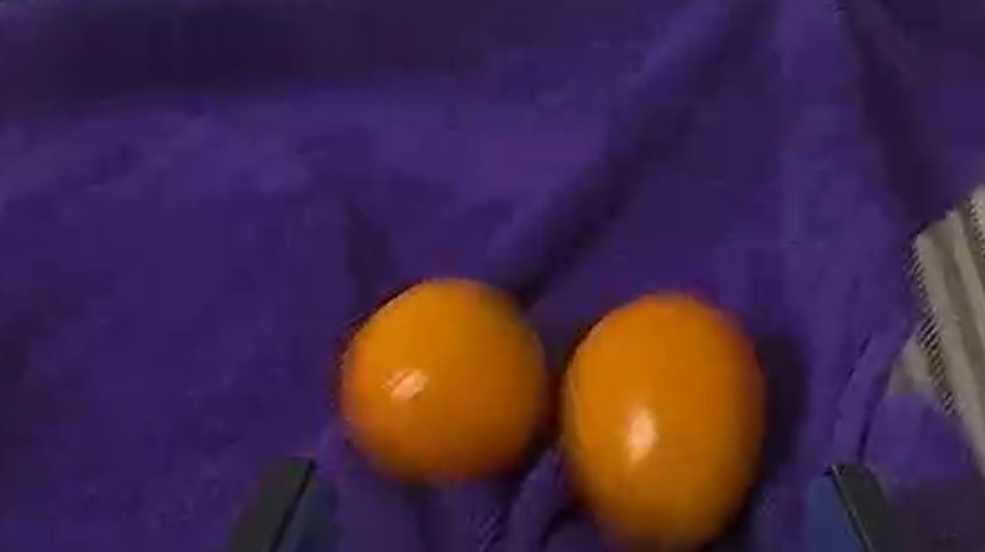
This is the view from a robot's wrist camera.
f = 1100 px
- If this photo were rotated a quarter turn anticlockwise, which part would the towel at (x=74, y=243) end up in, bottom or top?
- bottom
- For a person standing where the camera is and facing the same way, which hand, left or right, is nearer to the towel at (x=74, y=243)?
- left
